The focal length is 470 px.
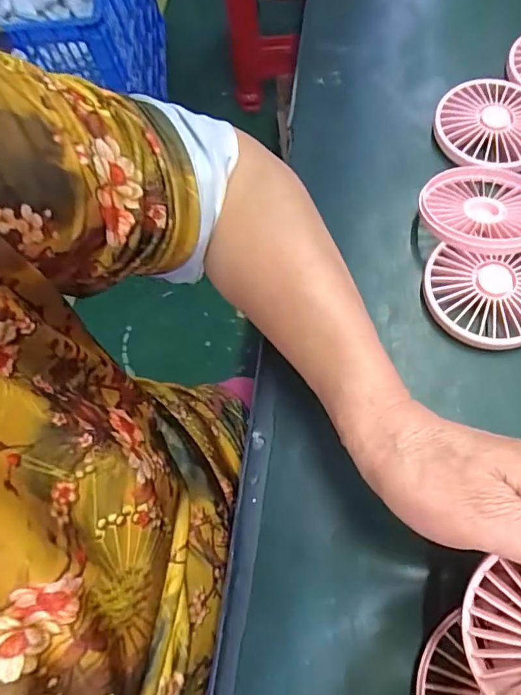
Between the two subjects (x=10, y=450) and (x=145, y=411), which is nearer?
(x=10, y=450)

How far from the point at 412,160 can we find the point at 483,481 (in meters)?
0.274

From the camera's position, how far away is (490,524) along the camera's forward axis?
15.1 cm

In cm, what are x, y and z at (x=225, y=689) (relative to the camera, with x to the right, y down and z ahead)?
(-1.5, 17.1, 23.2)

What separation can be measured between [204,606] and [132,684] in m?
0.062

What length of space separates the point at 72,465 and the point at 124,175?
0.425 ft

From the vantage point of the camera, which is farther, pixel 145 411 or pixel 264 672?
pixel 145 411

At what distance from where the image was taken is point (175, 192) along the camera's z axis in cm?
25.1

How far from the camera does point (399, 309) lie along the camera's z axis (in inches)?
11.84

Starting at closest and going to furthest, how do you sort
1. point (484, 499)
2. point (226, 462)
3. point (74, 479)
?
point (484, 499)
point (74, 479)
point (226, 462)

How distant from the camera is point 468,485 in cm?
15.9

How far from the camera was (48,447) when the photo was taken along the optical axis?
21.0 cm

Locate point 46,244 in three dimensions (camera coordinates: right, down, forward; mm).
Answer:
(-81, -40, 211)

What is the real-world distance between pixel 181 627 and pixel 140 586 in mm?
66

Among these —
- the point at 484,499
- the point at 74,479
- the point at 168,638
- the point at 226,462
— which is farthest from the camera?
the point at 226,462

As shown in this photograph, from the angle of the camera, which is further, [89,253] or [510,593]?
[89,253]

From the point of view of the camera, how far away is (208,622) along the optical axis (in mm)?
304

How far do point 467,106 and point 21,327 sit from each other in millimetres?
339

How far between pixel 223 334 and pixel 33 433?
919 millimetres

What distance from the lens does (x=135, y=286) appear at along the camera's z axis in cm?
112.3

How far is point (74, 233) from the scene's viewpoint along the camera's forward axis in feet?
0.707

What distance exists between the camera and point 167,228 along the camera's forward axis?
0.252 metres

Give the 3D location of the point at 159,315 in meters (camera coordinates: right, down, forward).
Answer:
(-0.209, -0.068, 1.132)
